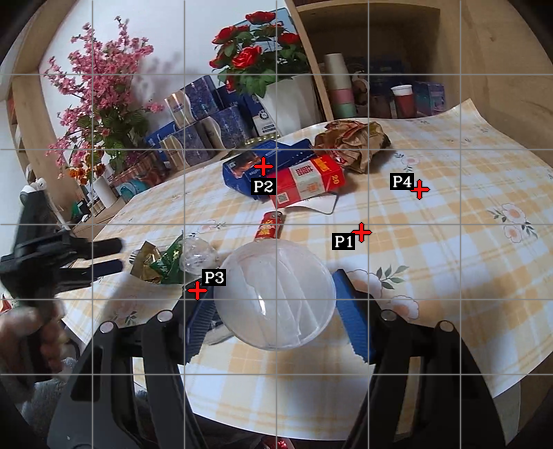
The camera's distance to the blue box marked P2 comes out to 286 mm.
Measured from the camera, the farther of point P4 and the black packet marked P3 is point P4.
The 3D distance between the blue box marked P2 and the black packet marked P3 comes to 222 mm.
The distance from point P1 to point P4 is 104 mm.
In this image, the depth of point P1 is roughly 195 mm.
